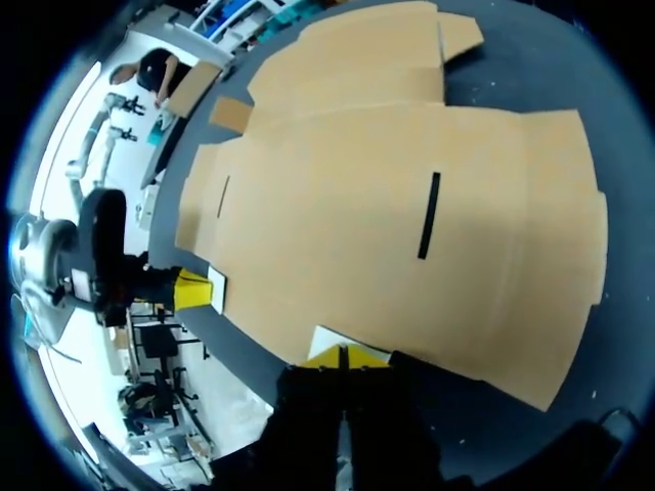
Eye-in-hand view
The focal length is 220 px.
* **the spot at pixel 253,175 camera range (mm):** 166
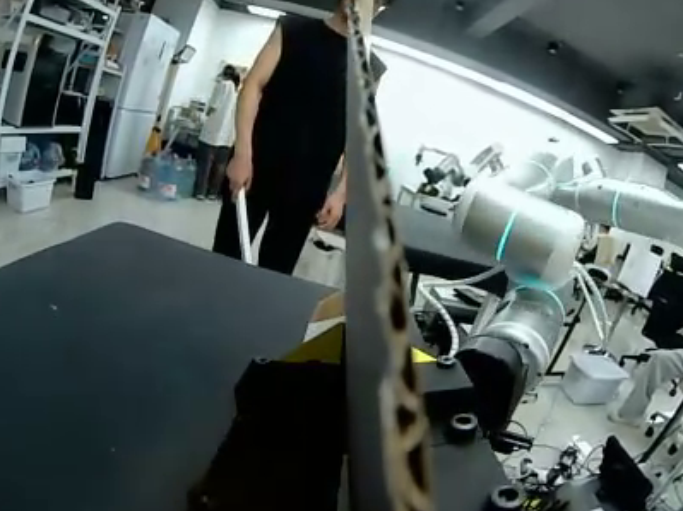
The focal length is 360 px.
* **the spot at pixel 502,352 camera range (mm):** 303
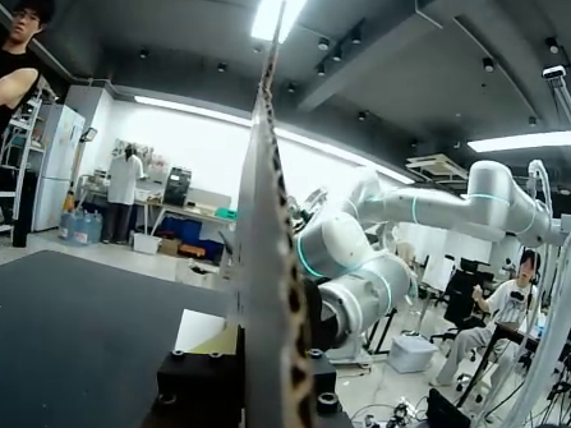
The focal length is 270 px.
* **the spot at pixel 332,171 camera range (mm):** 5392
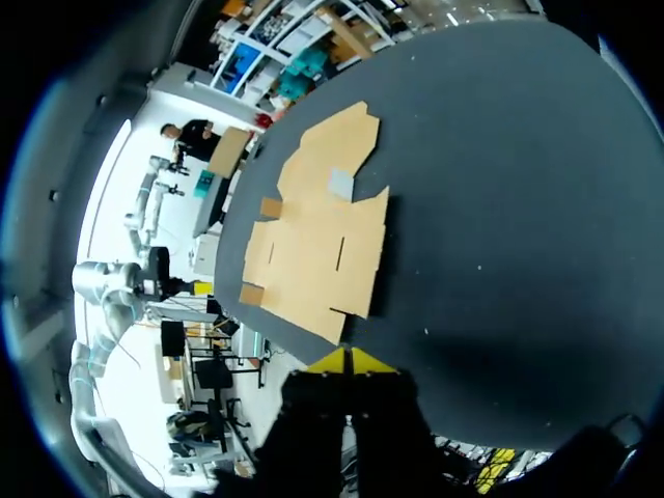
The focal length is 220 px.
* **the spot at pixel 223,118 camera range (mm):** 2466
